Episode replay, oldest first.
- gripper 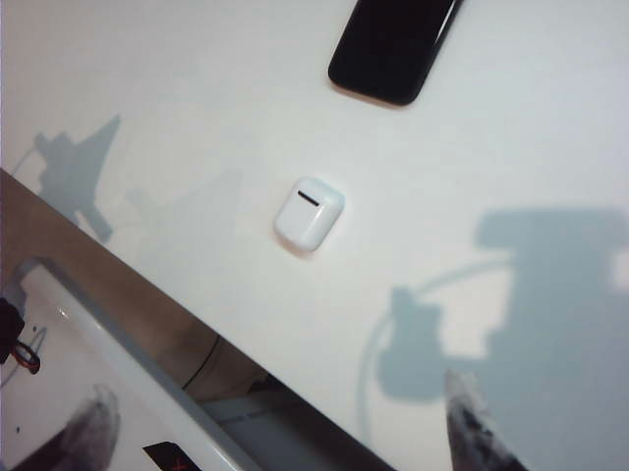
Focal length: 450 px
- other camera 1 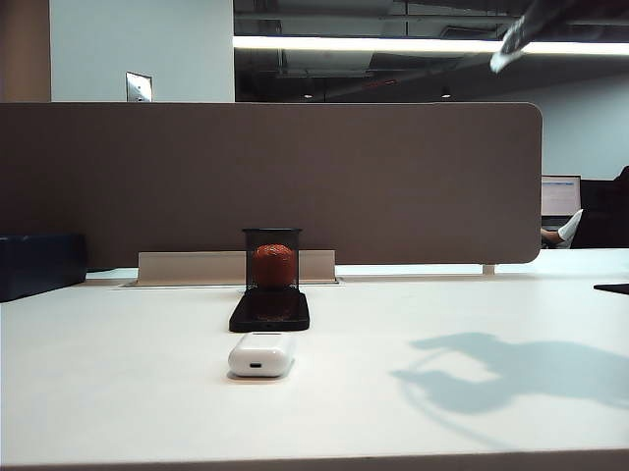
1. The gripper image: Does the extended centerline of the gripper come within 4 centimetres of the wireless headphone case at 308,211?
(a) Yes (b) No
b
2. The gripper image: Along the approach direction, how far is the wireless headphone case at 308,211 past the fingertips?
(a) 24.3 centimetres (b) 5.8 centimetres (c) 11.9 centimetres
a
